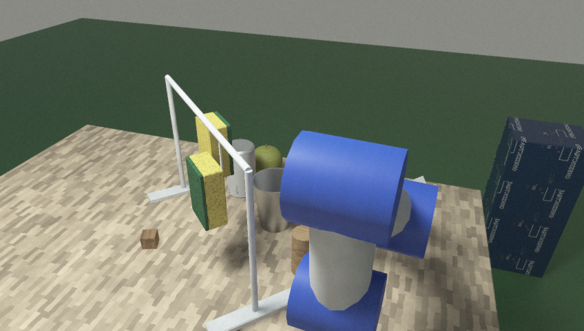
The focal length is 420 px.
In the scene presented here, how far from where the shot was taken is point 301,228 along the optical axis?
0.734 metres

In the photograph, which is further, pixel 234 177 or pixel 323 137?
pixel 234 177

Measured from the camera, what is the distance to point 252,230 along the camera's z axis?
58.7 cm

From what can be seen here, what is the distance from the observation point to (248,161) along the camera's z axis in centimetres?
91.4

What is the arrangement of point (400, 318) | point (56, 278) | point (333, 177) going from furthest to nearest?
point (56, 278)
point (400, 318)
point (333, 177)

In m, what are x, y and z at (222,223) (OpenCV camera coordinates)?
(-0.115, 0.096, 0.697)

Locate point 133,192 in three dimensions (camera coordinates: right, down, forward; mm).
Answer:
(-368, 63, 974)

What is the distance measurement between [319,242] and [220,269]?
410mm

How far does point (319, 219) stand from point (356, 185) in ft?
0.159

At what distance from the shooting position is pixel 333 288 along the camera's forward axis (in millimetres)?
439

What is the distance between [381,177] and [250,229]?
285mm

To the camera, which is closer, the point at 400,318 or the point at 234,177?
the point at 400,318

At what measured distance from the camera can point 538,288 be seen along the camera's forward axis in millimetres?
1804

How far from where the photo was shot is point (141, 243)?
0.803m

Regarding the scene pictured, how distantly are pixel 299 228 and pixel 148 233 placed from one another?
11.88 inches

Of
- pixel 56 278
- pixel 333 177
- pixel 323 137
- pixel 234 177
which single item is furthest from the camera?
pixel 234 177

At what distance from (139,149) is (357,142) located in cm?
90.7

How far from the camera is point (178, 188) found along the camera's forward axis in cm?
97.0

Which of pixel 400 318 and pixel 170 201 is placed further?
pixel 170 201

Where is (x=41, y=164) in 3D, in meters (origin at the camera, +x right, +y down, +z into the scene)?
(-0.642, -0.003, 1.076)

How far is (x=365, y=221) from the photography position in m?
0.353

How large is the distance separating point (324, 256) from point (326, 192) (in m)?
0.089

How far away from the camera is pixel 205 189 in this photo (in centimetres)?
65.0
